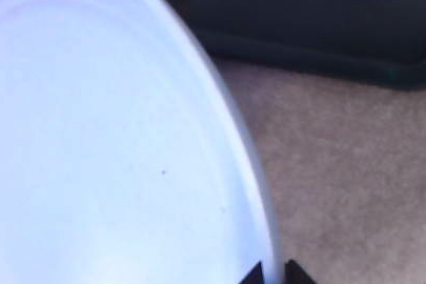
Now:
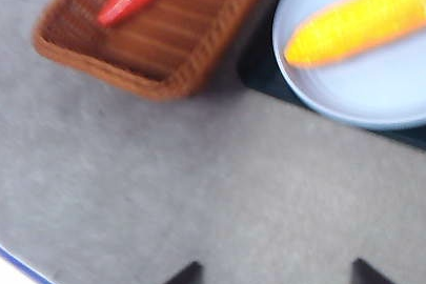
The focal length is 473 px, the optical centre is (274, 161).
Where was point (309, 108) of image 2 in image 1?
hidden
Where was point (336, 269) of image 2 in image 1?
hidden
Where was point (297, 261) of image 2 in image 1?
hidden
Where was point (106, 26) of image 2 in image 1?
out of view
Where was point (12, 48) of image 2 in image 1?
out of view
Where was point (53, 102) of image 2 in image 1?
out of view
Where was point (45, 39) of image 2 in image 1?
out of view
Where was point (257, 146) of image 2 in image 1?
hidden
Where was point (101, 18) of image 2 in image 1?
out of view
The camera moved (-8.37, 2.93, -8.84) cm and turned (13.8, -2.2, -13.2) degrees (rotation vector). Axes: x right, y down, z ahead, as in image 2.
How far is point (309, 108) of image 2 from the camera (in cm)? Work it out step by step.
Match in image 1: hidden, so can't triangulate
Estimated depth ≈ 39.9 cm
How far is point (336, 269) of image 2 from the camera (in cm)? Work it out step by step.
Match in image 1: hidden, so can't triangulate
Estimated depth ≈ 34.1 cm
